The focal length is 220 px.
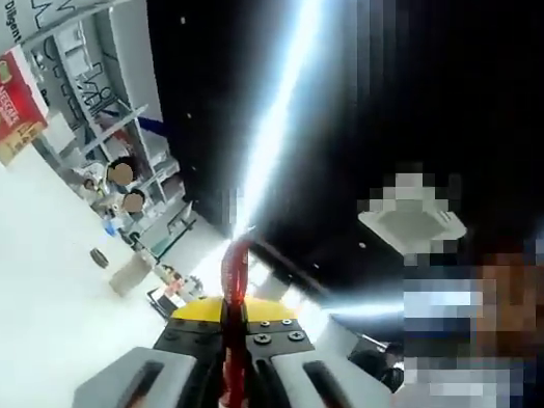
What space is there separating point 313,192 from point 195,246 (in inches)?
126.54

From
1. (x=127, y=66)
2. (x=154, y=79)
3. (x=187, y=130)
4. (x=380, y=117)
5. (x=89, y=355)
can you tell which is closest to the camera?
(x=89, y=355)

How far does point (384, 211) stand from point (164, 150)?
11.444 feet

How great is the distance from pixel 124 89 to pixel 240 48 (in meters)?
1.447

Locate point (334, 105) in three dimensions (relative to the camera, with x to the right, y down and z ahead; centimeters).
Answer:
(58.7, -86.6, 176.8)

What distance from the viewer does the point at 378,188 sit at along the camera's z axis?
6.859 feet

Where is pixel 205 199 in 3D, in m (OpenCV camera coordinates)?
(-1.553, -0.093, 4.935)

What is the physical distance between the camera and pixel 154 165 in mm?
3295

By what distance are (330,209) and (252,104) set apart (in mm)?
1589

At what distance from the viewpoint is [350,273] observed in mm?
3334

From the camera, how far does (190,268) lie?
444.8 cm

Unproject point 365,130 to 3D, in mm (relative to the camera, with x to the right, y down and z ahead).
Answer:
(861, -642, 1762)

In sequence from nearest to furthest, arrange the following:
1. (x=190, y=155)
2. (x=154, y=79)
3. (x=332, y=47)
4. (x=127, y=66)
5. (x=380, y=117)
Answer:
(x=332, y=47) → (x=380, y=117) → (x=127, y=66) → (x=154, y=79) → (x=190, y=155)

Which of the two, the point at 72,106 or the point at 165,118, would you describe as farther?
the point at 165,118

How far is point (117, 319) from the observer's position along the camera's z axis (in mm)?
358

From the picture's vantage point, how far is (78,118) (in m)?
1.829

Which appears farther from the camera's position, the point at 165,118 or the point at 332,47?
the point at 165,118

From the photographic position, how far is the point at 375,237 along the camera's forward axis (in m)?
2.529

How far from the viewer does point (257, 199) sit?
356.2 cm

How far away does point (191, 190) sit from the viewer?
5.002 m

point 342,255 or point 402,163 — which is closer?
point 402,163

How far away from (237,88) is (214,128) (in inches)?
34.94

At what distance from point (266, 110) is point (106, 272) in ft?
7.188
